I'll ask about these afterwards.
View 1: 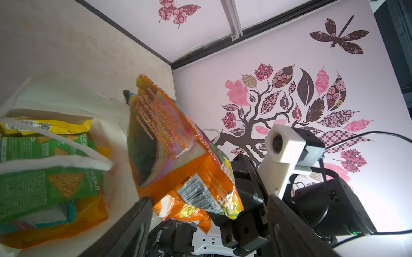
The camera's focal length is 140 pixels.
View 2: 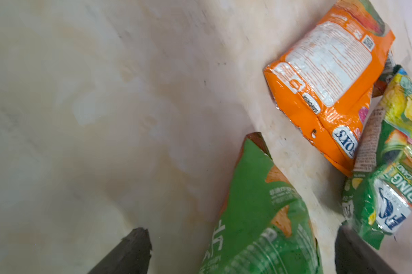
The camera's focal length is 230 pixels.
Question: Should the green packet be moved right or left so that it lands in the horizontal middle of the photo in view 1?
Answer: right

